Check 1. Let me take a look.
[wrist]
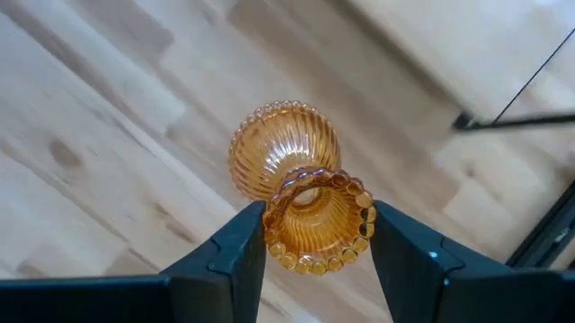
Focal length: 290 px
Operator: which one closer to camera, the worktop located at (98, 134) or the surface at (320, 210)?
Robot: surface at (320, 210)
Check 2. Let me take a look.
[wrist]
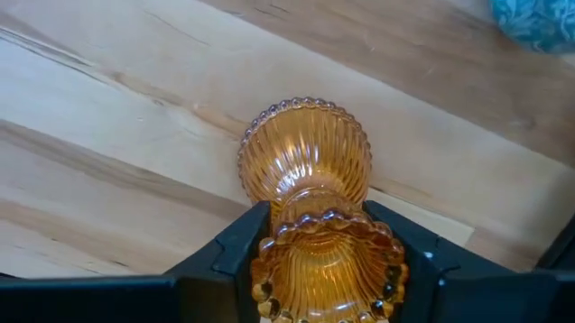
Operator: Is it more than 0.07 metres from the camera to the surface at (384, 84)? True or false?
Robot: True
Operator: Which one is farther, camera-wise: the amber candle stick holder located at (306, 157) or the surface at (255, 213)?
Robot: amber candle stick holder located at (306, 157)
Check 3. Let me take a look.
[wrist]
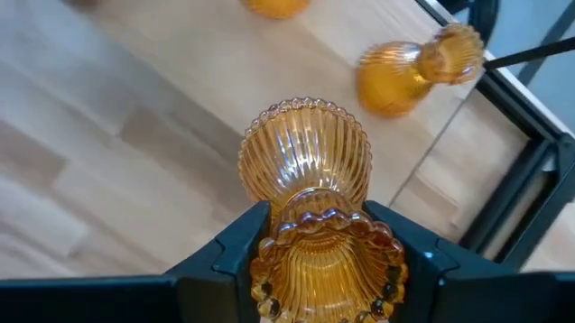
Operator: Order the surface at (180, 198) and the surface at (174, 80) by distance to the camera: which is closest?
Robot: surface at (174, 80)
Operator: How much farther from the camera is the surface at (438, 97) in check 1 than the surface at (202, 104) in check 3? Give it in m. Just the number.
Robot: 0.043
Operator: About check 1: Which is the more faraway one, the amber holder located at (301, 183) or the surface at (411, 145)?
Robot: surface at (411, 145)
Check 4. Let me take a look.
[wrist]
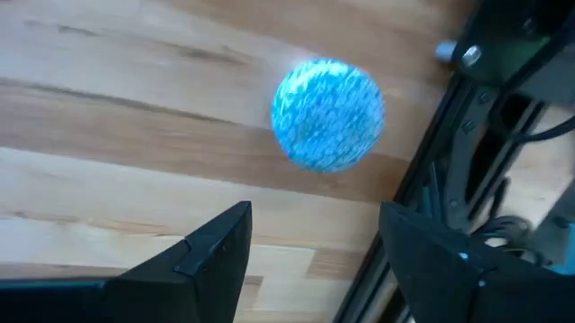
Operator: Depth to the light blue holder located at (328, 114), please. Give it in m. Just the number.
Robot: 0.157
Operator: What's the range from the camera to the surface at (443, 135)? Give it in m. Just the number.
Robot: 0.211
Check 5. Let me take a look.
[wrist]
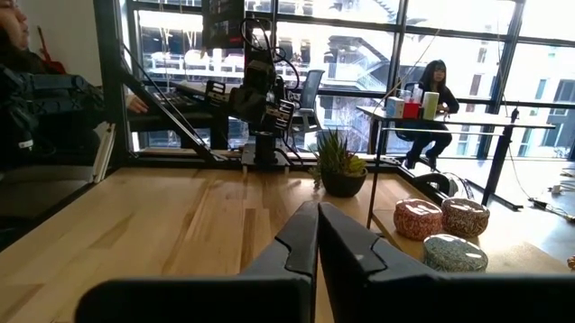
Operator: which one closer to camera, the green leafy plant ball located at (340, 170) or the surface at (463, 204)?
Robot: surface at (463, 204)
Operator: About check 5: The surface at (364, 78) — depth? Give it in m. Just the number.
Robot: 3.767
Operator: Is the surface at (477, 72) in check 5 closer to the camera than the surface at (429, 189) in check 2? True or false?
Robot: False
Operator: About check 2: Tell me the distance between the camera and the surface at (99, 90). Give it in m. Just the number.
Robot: 0.147
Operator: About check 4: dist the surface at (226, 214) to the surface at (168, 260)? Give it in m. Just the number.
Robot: 0.030
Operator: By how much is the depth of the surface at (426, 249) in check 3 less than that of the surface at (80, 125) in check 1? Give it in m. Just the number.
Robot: 0.212
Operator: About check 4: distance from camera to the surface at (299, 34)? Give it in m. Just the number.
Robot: 0.176
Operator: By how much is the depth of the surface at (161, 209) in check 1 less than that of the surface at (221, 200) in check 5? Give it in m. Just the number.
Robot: 0.305
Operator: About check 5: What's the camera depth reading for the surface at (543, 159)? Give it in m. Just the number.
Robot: 4.021
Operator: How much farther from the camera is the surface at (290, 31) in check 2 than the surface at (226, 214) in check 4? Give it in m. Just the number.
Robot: 0.048
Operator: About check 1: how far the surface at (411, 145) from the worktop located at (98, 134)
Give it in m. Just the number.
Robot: 0.305
